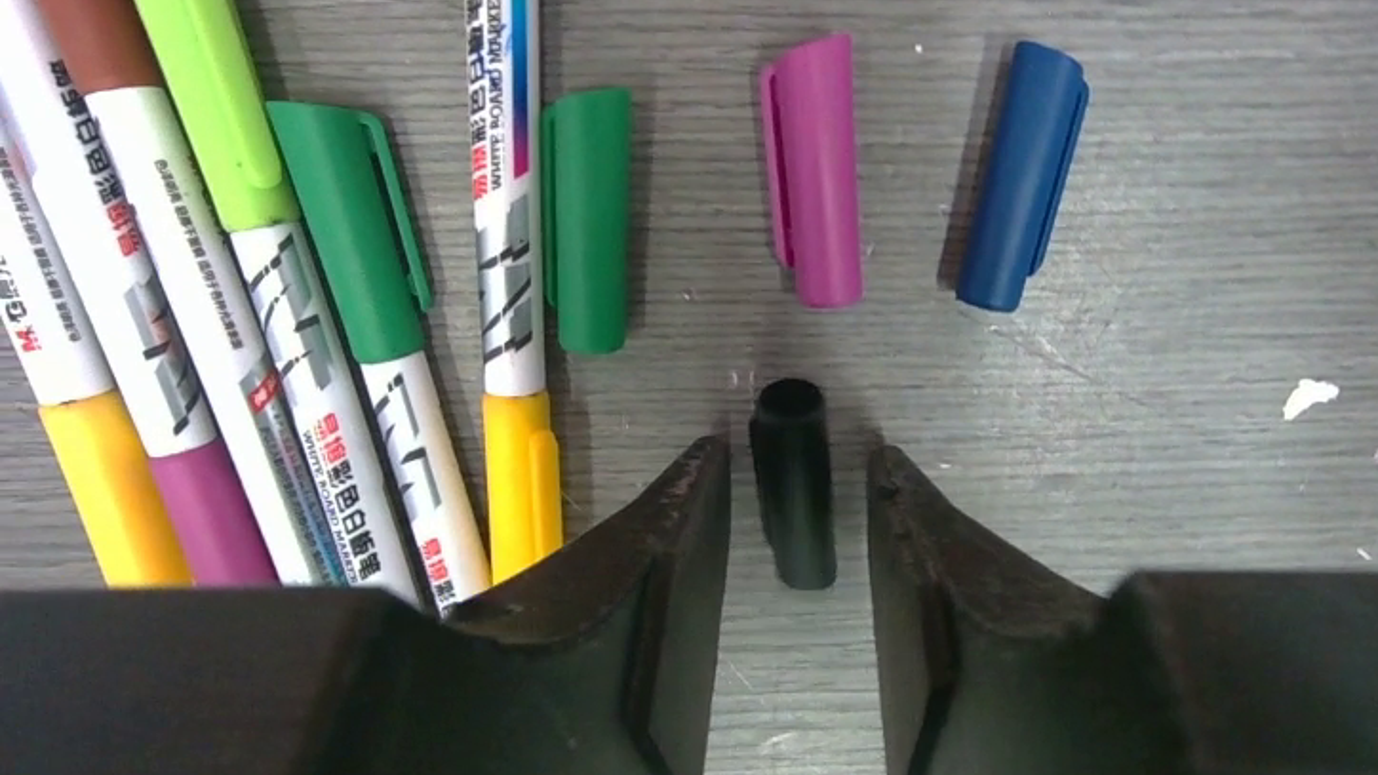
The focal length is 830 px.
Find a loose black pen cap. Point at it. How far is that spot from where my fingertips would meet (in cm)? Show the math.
Where the fingertips would meet: pixel (792, 466), depth ~ 14.9 cm
Loose black pen cap: pixel (792, 486), depth ~ 14.2 cm
Ahead = object depth - fingertip depth = 14.2 - 14.9 = -0.7 cm
Right of the fingertips ~ 0.0 cm
Down from the fingertips ~ 0.3 cm
Distance = sqrt(ahead**2 + right**2 + down**2) = sqrt((-0.7)**2 + 0.0**2 + 0.3**2) = 0.8 cm
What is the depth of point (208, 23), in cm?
11.6
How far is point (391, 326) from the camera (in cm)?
13.2
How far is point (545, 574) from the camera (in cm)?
8.6
